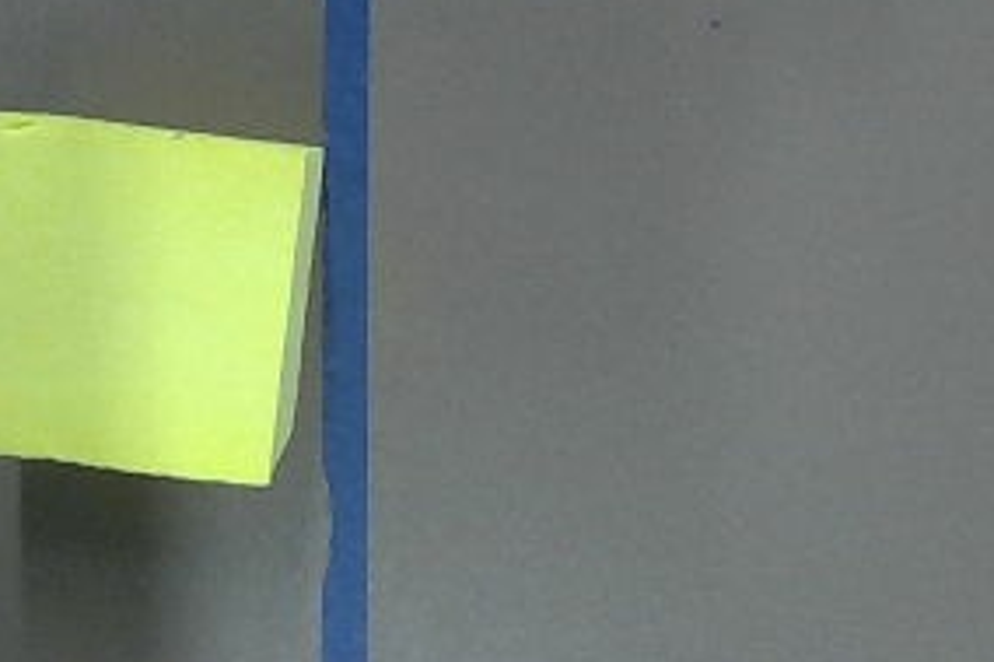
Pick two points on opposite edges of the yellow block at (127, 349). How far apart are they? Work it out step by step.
True size ≈ 6.3 cm
Edge pixels: (112, 472), (155, 128)
Apparent size = √((155 - 112)² + (472 - 128)²) = 347 px
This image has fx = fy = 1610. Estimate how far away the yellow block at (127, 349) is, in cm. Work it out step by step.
Depth = focal length · true size / apparent size = 1610 · 6.3 / 347 = 29.2 cm
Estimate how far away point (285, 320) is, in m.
0.295
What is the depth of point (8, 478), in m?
0.355
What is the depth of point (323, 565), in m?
0.356
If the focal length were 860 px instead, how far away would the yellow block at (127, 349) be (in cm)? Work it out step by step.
Depth = focal length · true size / apparent size = 860 · 6.3 / 347 = 15.6 cm
